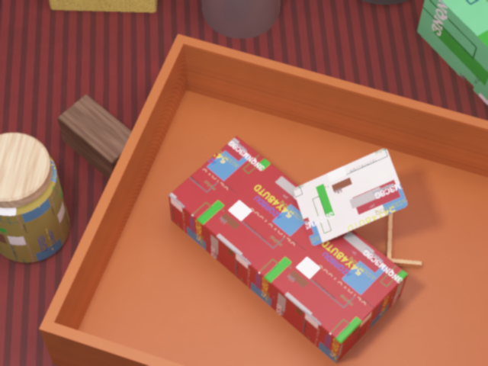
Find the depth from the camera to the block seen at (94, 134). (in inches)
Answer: Approx. 37.3 inches
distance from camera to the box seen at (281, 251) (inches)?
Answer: Approx. 34.7 inches
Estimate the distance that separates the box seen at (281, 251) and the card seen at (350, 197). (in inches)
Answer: Approx. 2.8 inches
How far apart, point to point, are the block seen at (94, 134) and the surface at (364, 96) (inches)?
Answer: Approx. 9.4 inches
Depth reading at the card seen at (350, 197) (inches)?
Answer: Approx. 34.7 inches
